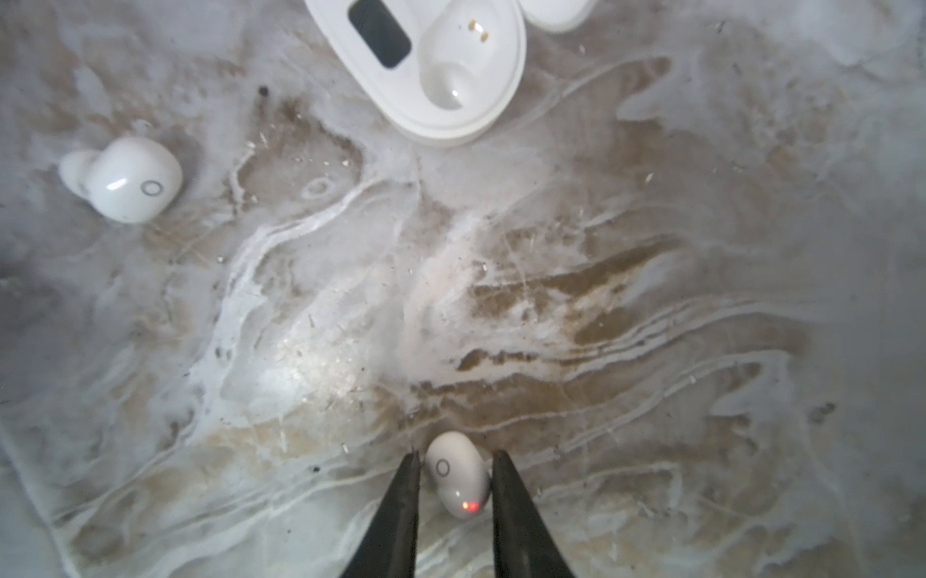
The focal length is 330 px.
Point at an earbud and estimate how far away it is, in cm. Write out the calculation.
Location: (127, 179)
Edges: (95, 208), (147, 139)
Size in the image = √((147 - 95)² + (208 - 139)²) = 86 px
Actual size ≈ 2.1 cm
Distance from the camera = focal length · actual size / size in the image = 330 · 2.1 / 86 = 8.1 cm
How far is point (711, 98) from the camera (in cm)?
9.7
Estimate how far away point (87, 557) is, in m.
0.102
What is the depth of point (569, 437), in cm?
10.5
